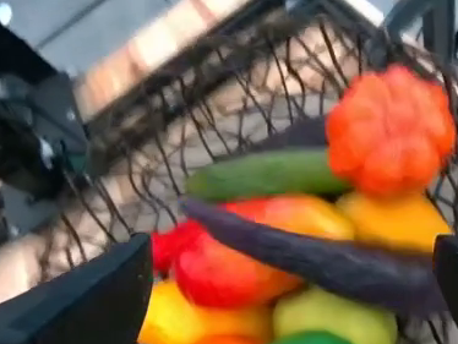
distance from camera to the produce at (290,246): 21.3 centimeters
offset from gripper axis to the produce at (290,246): right 0.5 centimeters, then down 5.1 centimeters
